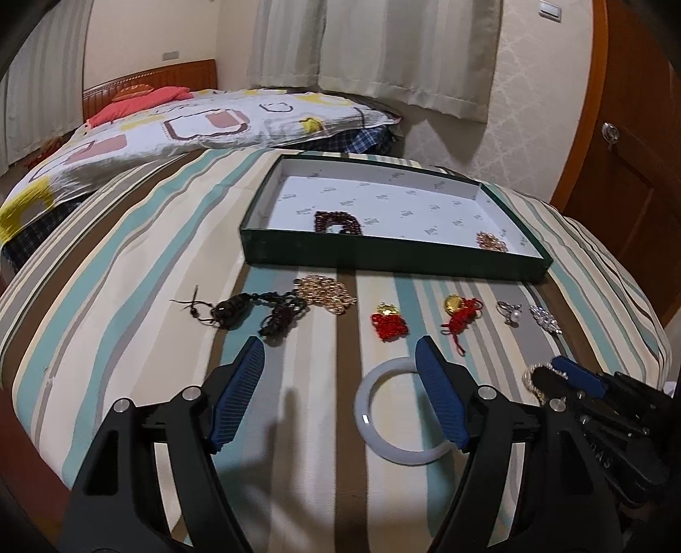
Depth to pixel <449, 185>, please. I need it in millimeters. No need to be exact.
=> 383 millimetres
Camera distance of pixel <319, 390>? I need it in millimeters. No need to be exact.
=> 142 millimetres
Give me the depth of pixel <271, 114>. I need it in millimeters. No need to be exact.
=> 727 millimetres
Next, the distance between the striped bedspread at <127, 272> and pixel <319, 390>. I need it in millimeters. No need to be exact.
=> 204 millimetres
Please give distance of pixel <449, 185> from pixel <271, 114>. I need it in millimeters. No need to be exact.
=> 656 millimetres
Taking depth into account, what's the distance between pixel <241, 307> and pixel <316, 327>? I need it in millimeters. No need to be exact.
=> 54 millimetres
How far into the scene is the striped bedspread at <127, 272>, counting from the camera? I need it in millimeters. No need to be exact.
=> 186 millimetres
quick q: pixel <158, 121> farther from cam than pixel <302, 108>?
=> no
